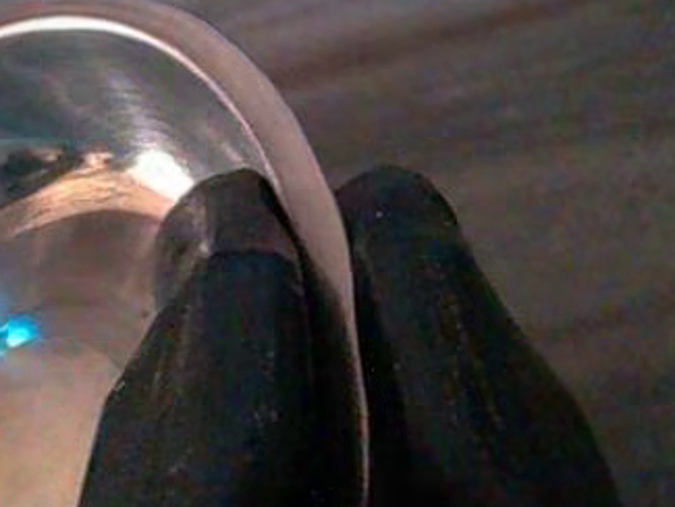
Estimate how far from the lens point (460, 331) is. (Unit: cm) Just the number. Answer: 7.0
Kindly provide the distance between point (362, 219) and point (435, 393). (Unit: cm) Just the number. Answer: 2.4
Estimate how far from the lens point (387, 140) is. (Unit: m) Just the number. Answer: 0.135
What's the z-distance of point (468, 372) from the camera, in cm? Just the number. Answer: 6.7
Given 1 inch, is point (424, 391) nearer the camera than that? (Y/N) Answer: N
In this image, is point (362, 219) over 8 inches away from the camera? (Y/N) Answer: N
